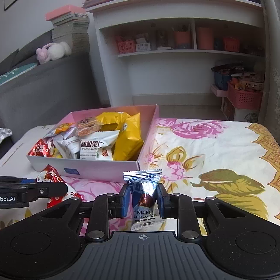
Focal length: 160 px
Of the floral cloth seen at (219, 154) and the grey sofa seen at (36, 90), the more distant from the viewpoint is the grey sofa.
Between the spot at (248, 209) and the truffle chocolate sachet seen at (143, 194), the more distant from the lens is the spot at (248, 209).
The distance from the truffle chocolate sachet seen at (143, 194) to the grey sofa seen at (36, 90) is 749 millimeters.
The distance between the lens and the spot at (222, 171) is 233 millimeters.
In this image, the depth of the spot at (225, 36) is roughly 731 millimeters.
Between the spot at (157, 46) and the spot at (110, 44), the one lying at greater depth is the spot at (157, 46).
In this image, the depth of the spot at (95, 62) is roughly 1086 millimeters.
